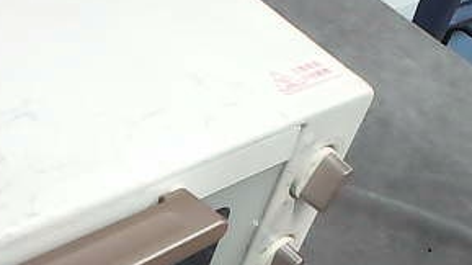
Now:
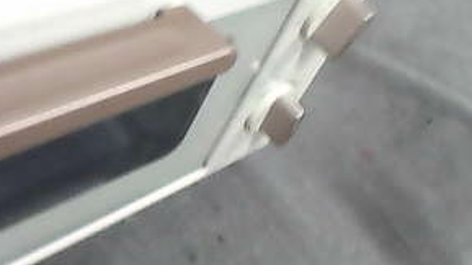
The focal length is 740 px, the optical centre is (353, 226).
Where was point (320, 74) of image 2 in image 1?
[318, 222]
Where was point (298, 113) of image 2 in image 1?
[297, 261]
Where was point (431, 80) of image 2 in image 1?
[429, 212]
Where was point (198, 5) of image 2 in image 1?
[193, 188]
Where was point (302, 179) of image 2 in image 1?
out of view
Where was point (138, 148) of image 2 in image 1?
out of view
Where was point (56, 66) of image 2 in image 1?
[77, 256]
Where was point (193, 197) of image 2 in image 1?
out of view
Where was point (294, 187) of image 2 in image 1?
out of view
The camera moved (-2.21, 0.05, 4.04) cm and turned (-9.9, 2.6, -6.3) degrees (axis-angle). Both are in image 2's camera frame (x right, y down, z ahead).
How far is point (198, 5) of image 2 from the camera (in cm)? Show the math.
In image 1: (193, 188)
Lens distortion: small
Without the rotation = (193, 188) rotated by (9.9, -2.6, 6.3) degrees = (165, 36)
Shift in x = 165 - 198 = -33 px
Pixels from centre = 165 - 353 = -188 px
Depth = (focal length * move right - pixels from centre * move ahead) / shift = (740 * (-2.21) - (-188) * 4.04) / (-33) = (-1635.4 - (-759.52)) / (-33) = -875.88 / (-33) = 26.5 cm
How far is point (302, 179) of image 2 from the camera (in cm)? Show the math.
In image 1: out of view, so can't triangulate
Estimated depth ≈ 51.9 cm
